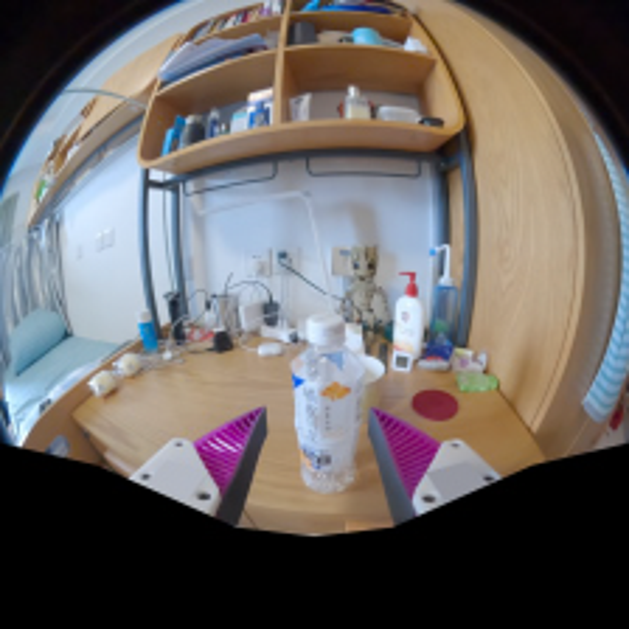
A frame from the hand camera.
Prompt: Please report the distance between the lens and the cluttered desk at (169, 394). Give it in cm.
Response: 41.2 cm

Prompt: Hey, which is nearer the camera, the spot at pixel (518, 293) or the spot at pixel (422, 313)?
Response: The spot at pixel (518, 293)

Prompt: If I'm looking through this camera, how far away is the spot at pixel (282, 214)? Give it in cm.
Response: 68.4 cm

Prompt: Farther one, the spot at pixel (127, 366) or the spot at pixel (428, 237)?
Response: The spot at pixel (428, 237)

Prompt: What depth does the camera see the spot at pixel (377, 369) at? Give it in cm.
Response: 36.3 cm

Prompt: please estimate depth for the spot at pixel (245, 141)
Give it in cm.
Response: 43.1 cm

